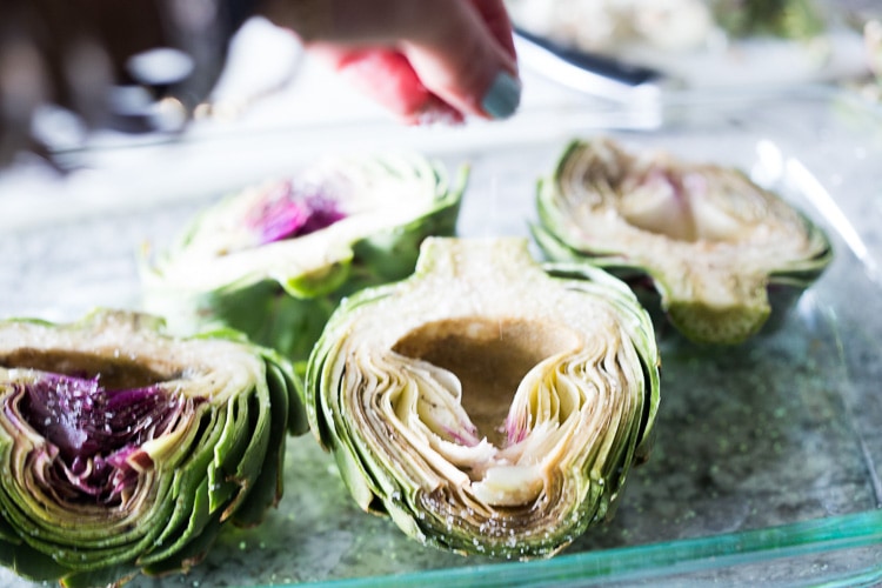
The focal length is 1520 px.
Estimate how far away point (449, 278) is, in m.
0.44
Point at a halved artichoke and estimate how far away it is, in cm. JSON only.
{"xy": [488, 398], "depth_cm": 42.7}
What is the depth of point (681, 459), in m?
0.46
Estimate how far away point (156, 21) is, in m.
0.30
